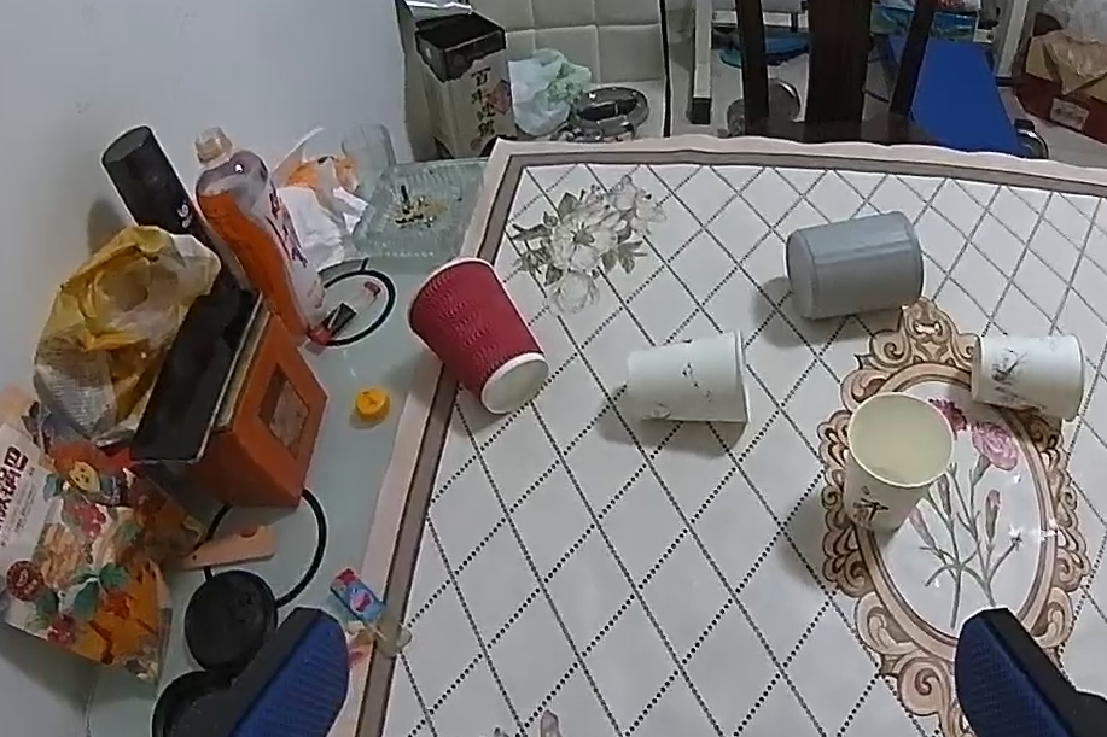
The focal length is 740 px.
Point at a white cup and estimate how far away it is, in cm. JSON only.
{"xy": [686, 378], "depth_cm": 54.1}
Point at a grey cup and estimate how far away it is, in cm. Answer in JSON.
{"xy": [852, 263], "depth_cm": 58.3}
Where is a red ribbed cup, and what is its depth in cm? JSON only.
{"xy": [477, 334], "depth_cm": 56.6}
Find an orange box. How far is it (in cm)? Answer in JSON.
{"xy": [255, 410], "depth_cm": 50.5}
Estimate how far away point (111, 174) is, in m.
0.46
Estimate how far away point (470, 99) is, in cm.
113.4
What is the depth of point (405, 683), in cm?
47.3
